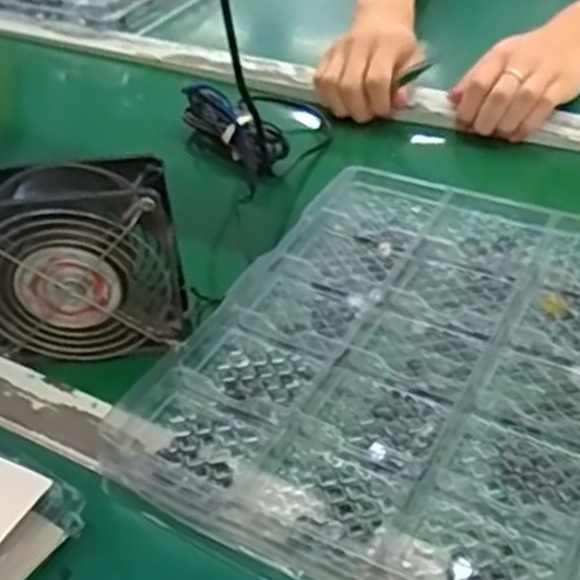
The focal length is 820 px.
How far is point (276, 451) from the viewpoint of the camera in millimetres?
404

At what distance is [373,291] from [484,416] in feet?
0.39

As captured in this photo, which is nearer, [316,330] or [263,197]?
[316,330]

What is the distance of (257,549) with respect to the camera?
384 millimetres

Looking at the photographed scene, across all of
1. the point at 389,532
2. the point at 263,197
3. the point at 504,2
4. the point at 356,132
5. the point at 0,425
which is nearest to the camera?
the point at 389,532

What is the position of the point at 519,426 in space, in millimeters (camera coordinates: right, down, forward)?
(116, 69, 424)

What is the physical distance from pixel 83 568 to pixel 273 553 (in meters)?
0.09

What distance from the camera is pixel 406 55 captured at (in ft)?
2.47

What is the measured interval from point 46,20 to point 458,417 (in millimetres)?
768

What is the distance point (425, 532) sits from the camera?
0.37m

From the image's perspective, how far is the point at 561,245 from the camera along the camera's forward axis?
1.773 feet

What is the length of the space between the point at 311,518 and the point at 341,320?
0.15m

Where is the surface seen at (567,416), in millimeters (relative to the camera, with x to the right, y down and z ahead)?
(142, 65, 430)

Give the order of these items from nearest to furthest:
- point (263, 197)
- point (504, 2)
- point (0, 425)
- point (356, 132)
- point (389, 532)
point (389, 532), point (0, 425), point (263, 197), point (356, 132), point (504, 2)

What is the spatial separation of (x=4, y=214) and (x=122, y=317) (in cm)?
9.1

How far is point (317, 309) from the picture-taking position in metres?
0.51

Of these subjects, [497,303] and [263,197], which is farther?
[263,197]

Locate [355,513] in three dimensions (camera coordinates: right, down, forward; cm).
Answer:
(3.0, 10.3, 38.0)

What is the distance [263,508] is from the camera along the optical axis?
1.257 feet

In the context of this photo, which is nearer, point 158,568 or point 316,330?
point 158,568

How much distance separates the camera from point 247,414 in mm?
428

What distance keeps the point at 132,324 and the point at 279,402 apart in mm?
112

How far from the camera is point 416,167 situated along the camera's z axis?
747mm
